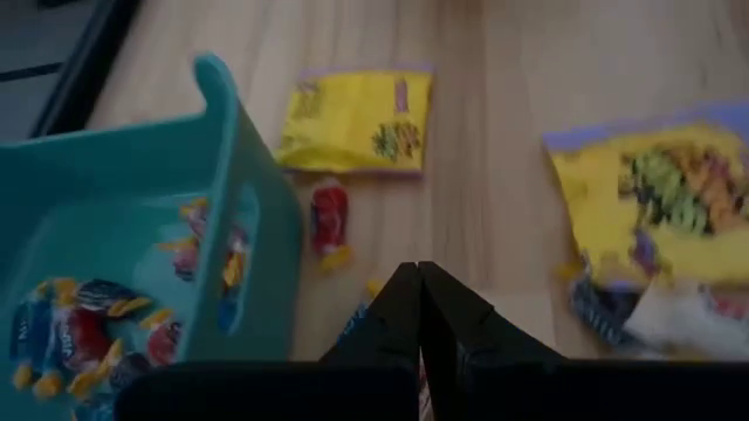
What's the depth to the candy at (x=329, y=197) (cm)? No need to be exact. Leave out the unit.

18

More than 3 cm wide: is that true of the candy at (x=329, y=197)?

No.

